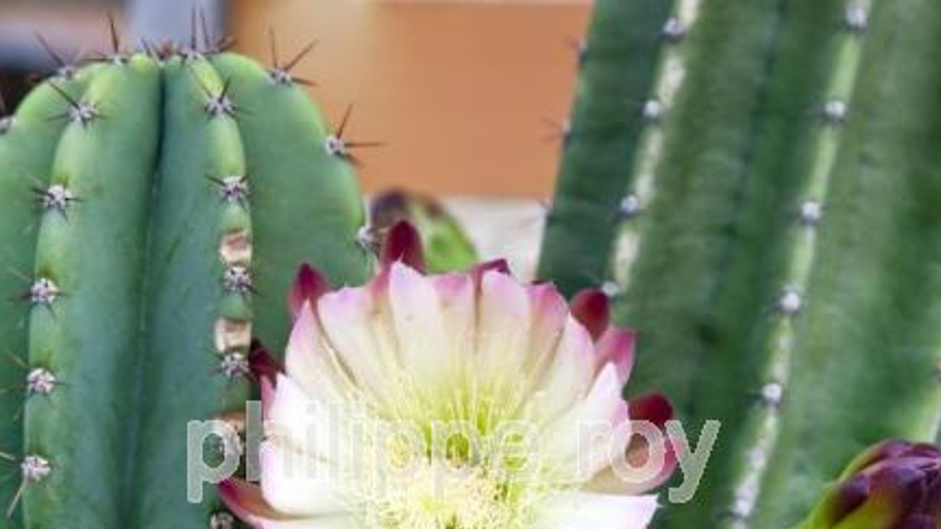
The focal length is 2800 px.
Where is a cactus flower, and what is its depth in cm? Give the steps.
Location: (454, 456)
Endpoints: (266, 395), (650, 517)
Size in the image = sqrt((650 - 266)^2 + (517 - 395)^2) = 403 px
Actual size: about 12.0 cm
Distance = focal length * actual size / size in the image = 2800 * 12.0 / 403 = 83.4 cm
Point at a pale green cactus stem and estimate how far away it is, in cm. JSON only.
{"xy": [107, 414], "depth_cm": 93.1}
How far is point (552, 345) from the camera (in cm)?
84.2
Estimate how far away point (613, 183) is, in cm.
105.4
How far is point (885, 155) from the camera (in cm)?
107.5
